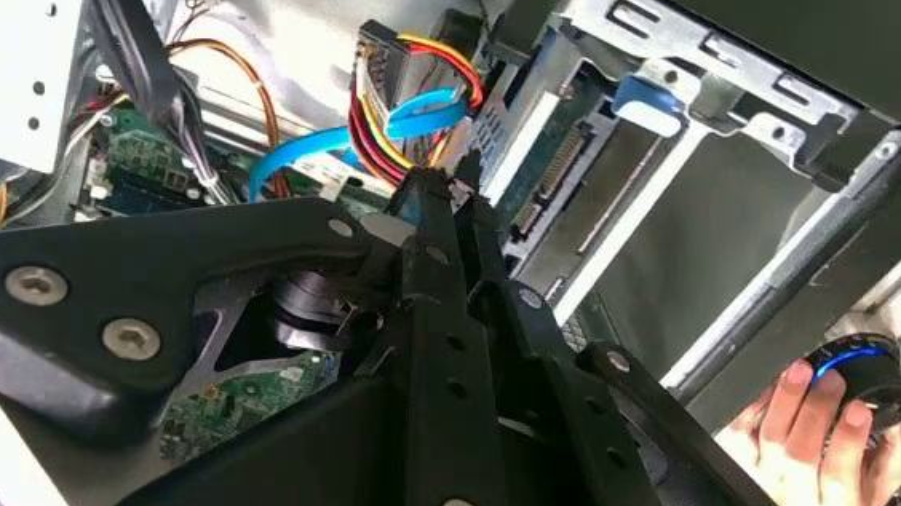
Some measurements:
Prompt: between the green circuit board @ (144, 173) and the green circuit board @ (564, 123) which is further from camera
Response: My answer is the green circuit board @ (144, 173).

